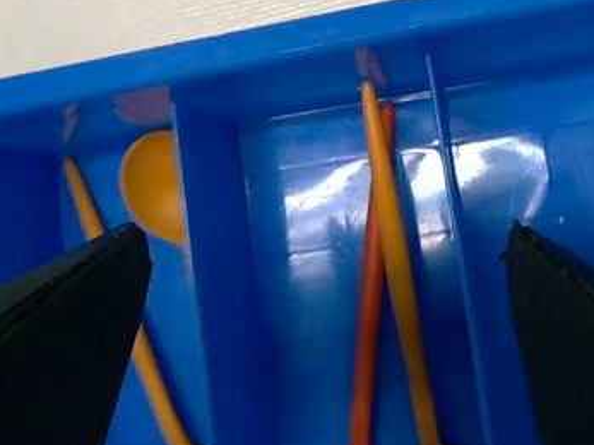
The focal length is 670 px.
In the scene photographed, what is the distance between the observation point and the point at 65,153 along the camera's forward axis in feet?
0.921

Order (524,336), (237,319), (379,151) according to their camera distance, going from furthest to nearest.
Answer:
(237,319)
(379,151)
(524,336)

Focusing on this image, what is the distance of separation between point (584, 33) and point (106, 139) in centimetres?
17.7

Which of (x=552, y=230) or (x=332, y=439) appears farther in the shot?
(x=332, y=439)

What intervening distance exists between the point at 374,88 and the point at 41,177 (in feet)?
0.469

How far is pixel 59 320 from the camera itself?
110 millimetres

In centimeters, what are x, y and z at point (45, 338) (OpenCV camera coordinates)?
(-3.7, 1.7, 10.5)

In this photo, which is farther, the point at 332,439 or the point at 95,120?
the point at 332,439

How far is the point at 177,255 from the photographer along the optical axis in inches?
10.95

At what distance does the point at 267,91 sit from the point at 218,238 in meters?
0.055

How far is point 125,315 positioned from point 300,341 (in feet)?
0.441

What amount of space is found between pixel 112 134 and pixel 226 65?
0.083 metres

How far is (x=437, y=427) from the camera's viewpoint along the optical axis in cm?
24.3

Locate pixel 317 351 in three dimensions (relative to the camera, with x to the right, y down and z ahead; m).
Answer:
(0.008, 0.050, 0.265)

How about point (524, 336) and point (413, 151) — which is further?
point (413, 151)

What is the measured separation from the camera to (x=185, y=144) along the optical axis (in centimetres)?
22.4

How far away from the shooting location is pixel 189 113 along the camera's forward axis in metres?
0.229

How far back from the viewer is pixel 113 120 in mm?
236

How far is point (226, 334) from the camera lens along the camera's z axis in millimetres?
239

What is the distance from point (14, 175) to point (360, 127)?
0.134 meters

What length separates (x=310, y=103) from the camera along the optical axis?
24.9 cm

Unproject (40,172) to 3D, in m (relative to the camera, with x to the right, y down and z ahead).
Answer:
(-0.104, -0.021, 0.280)

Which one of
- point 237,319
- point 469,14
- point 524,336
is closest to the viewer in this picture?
point 524,336
